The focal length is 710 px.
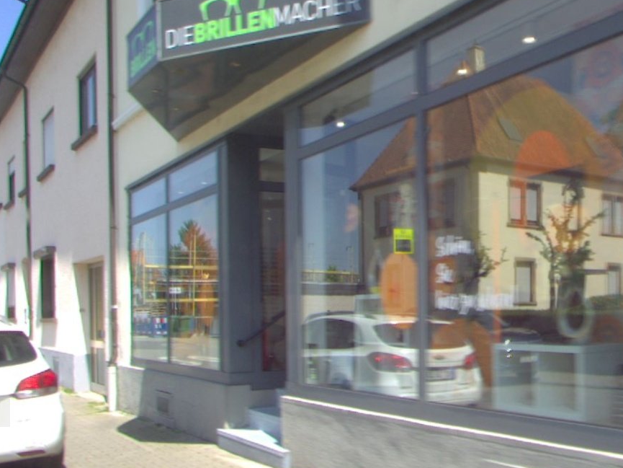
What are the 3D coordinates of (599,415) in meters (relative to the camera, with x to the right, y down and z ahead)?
(1.63, 0.98, 3.74)

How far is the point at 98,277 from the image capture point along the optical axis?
14.6 m

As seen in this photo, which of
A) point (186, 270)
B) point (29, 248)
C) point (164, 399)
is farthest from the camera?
point (29, 248)

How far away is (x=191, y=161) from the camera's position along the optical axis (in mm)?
9083

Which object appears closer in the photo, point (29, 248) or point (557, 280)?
point (557, 280)

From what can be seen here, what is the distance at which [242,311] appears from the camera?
7.87 m

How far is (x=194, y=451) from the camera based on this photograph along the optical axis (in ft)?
25.3

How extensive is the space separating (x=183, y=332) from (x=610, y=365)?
8.98 m

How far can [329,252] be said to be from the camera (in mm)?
6614

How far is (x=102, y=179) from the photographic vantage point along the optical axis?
12994 millimetres

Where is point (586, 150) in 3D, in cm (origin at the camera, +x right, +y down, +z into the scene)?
(180, -55, 449)

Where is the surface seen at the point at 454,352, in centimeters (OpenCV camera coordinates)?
(103, 83, 506)

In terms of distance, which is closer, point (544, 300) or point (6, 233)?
point (544, 300)

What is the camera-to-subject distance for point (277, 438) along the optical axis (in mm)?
7007

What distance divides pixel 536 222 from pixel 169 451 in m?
5.11

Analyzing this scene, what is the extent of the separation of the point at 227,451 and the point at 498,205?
13.1 ft

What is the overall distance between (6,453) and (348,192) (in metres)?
3.69

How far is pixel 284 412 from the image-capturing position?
21.2ft

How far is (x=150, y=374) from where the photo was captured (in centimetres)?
1017

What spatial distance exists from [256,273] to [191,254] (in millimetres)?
3115

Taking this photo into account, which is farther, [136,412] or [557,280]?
[136,412]

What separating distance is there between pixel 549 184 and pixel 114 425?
753 cm

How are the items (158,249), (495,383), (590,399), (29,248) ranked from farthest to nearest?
(29,248) → (158,249) → (495,383) → (590,399)
